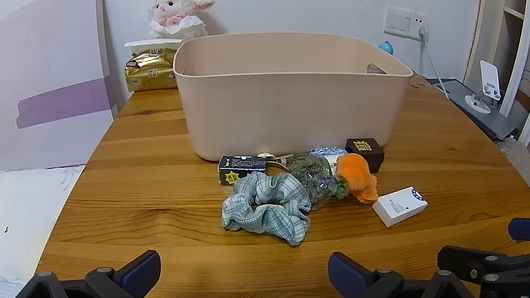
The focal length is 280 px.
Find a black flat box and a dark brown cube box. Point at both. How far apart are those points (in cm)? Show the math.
Black flat box: at (241, 169), depth ~ 29.6 cm
Dark brown cube box: at (365, 149), depth ~ 30.5 cm
Offset in the image plane ~ 14.9 cm
Depth offset = 30.5 - 29.6 = 0.9 cm
Total distance = sqrt(offset in the image plane**2 + depth offset**2) = sqrt(14.9**2 + 0.9**2) = 14.9 cm
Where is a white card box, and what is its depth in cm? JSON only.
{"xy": [400, 206], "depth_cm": 25.8}
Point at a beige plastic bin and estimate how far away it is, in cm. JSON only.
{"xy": [293, 95], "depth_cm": 26.7}
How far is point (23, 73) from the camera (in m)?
0.56
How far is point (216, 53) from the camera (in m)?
0.41
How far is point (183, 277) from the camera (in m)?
0.23
